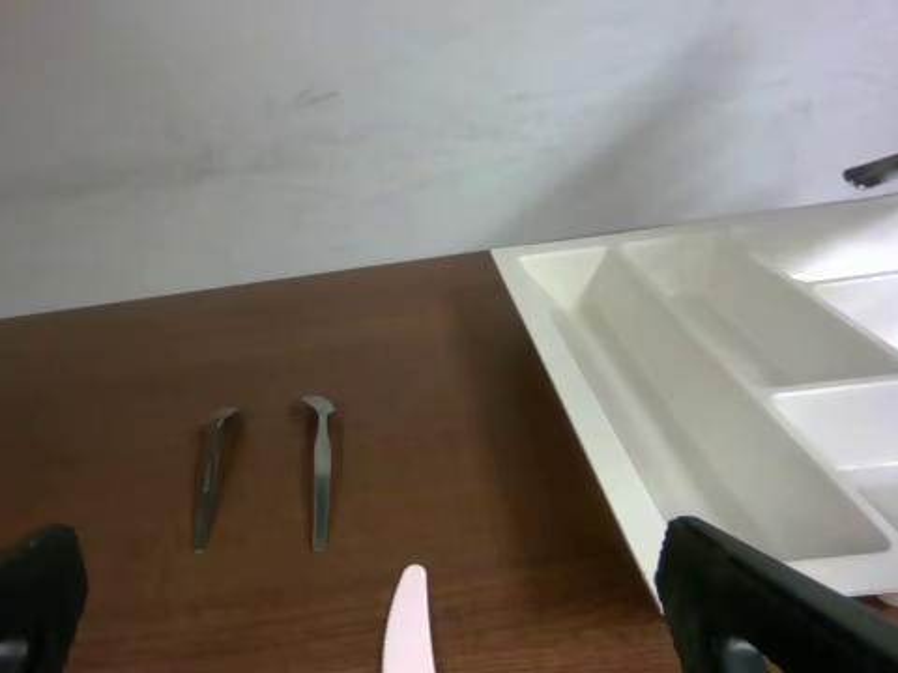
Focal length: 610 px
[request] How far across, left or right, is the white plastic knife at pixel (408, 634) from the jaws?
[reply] 1.5 centimetres to the right.
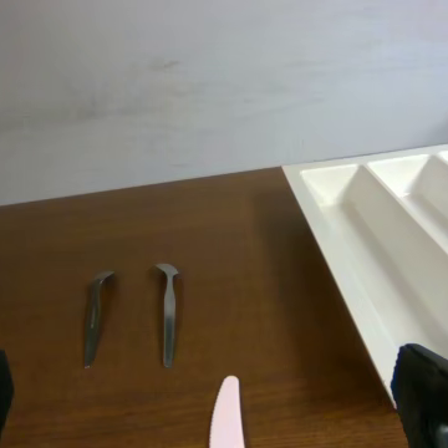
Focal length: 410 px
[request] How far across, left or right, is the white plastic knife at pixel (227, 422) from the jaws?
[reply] 1.5 centimetres to the right.
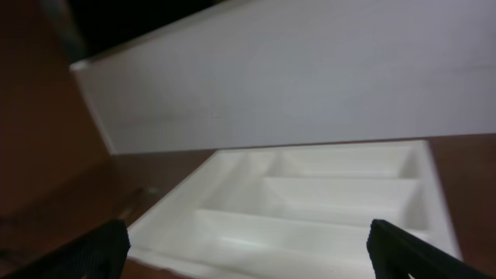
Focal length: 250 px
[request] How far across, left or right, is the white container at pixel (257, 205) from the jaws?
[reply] 1.9 centimetres to the right.
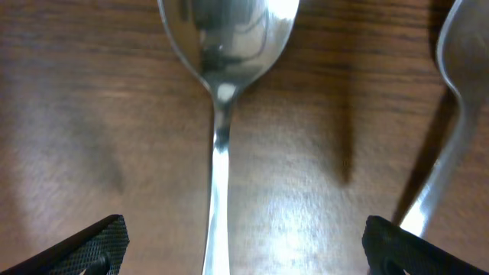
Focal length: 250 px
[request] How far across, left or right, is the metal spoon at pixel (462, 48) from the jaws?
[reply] 7.2 centimetres to the right.
